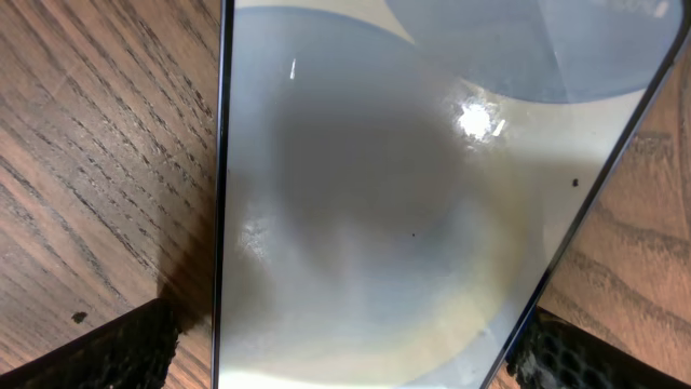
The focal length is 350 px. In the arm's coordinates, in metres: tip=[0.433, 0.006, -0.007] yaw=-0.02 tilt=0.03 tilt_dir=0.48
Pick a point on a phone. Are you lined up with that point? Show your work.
Phone: at (428, 119)
Going straight down, the gripper lands at: (342, 319)
Error right in the image ≈ 0.017 m
Error up in the image ≈ 0.054 m
Image right, in the arm's axes = (cos(yaw), sin(yaw)) = (cos(-0.02), sin(-0.02)) = (1.000, -0.020)
Image up, in the arm's axes = (-sin(yaw), cos(yaw)) = (0.020, 1.000)
Move = error right × image right + error up × image up = 0.017 × (1.000, -0.020) + 0.054 × (0.020, 1.000) = (0.018, 0.054) m
New position = tip + move = (0.433, 0.006) + (0.018, 0.054) = (0.451, 0.060) m
Distance to move = √(0.018² + 0.054²) = 0.057 m
Lined up (within 0.02 m)? 0.057 ≥ 0.02, so no
